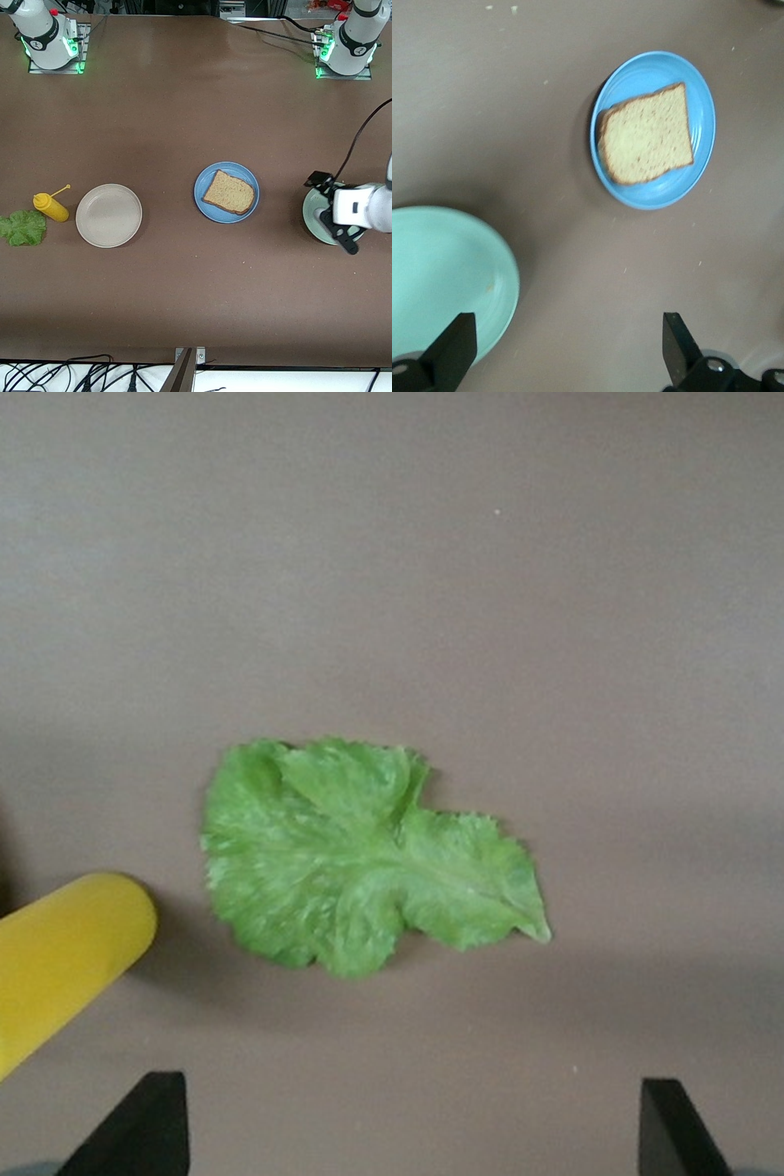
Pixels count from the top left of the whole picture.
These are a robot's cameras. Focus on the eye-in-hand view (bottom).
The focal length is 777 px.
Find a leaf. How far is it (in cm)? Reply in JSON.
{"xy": [362, 854], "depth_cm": 35.5}
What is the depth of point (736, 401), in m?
0.336
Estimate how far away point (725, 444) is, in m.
0.339
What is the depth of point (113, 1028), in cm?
38.6
